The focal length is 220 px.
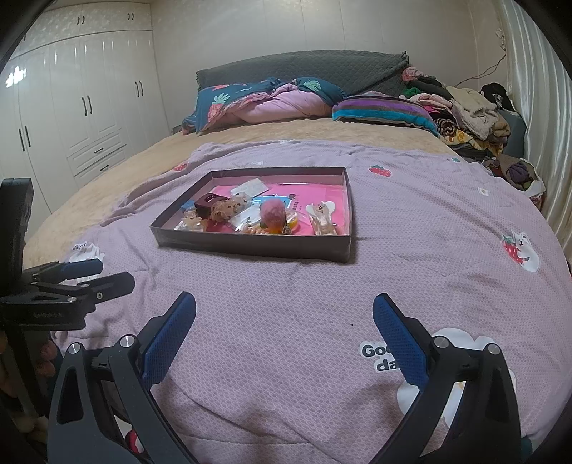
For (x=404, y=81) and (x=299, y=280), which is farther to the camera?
(x=404, y=81)

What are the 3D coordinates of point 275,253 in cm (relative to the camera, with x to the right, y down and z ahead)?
(-1.1, 2.3, 27.3)

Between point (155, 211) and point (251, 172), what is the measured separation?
0.228 meters

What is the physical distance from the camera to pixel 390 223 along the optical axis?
0.303 metres

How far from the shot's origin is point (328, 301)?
0.216 meters

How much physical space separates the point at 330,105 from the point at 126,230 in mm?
1296

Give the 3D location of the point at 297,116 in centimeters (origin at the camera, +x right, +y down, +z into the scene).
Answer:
(8.2, -74.4, 124.1)

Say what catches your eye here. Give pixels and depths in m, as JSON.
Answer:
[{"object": "shallow dark tray", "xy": [250, 246], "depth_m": 0.274}, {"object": "fuzzy pink ball", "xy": [274, 214], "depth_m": 0.282}]

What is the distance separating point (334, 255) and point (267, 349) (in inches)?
5.30

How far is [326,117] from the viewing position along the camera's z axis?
126.3cm

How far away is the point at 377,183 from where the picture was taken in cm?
40.8

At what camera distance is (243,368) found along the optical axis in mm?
166

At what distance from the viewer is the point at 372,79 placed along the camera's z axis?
4.905 feet

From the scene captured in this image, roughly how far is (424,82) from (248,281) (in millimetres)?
2077

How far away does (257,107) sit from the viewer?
1.196 meters

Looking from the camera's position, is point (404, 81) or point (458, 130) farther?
point (404, 81)

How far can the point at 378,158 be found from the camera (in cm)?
53.0
